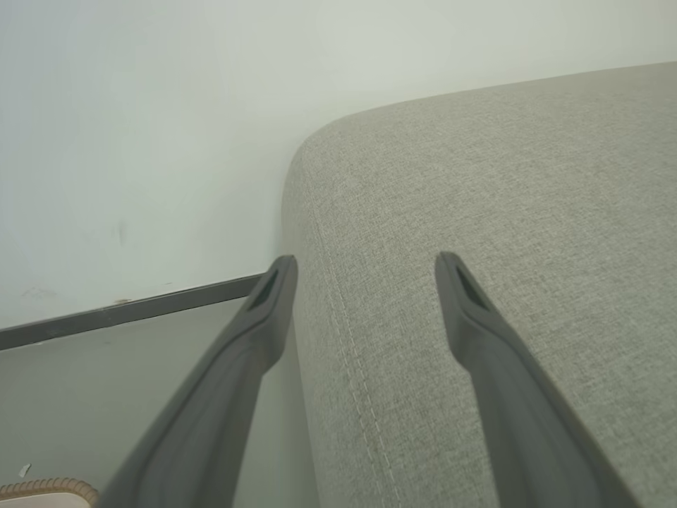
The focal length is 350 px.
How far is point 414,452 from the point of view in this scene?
14.0cm

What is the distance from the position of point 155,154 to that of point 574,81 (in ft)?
1.635

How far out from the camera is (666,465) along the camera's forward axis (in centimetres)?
10.8

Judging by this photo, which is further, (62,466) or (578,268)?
(62,466)

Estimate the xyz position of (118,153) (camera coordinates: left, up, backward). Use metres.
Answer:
(0.276, 0.127, -0.440)

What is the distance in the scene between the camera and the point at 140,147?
1.444 feet

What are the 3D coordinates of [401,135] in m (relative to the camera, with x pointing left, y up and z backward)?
(-0.056, 0.104, -0.302)

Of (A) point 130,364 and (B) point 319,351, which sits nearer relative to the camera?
(B) point 319,351

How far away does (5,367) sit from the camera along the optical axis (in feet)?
1.927

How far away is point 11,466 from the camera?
46.8 cm

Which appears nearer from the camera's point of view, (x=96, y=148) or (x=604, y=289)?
(x=604, y=289)

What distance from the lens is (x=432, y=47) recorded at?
0.423 m

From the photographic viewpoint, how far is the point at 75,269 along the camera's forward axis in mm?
544

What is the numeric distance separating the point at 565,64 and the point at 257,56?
1.374ft

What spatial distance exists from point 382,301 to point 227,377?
0.128 meters

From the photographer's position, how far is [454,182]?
9.17 inches

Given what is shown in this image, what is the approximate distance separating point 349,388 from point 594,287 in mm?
127
